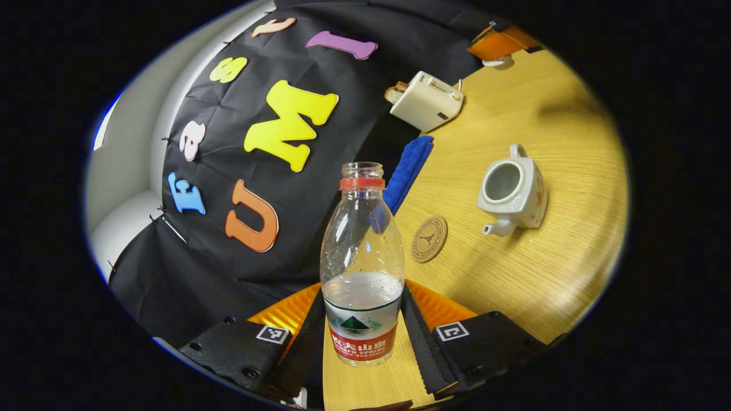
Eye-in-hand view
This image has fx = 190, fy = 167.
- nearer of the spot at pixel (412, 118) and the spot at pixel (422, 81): The spot at pixel (422, 81)
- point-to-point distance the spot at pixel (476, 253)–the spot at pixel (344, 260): 185 mm
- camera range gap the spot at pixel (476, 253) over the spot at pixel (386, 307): 103 mm
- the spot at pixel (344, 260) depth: 94 mm
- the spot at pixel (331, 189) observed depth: 608 mm
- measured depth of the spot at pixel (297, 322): 73 mm
